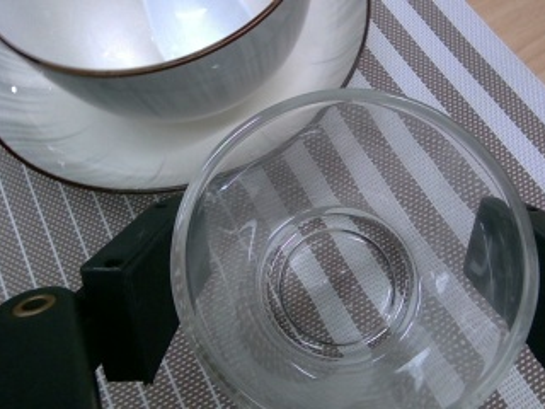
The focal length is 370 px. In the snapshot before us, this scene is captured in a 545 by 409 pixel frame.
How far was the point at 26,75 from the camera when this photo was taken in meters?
0.18

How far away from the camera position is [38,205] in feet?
0.60

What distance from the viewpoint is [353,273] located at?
15.0 centimetres

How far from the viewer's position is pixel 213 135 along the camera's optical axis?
17.7cm

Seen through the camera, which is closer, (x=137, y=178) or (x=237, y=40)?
(x=237, y=40)

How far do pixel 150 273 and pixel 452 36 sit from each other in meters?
0.19

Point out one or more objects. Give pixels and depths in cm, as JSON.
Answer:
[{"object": "grey-and-white striped woven placemat", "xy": [19, 230], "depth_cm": 18.1}]

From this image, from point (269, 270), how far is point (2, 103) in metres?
0.14

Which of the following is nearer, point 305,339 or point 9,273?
point 305,339

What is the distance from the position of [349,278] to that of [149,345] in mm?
95

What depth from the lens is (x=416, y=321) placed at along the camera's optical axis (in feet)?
0.42

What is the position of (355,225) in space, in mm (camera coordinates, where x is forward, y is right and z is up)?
(151, 35, -9)

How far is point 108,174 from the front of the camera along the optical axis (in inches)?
6.41

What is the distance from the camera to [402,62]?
7.19 inches

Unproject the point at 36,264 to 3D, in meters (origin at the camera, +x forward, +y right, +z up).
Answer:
(0.175, -0.105, -0.027)

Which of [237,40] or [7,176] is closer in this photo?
[237,40]

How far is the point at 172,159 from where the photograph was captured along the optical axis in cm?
17.3

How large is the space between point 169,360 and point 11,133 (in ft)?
0.37
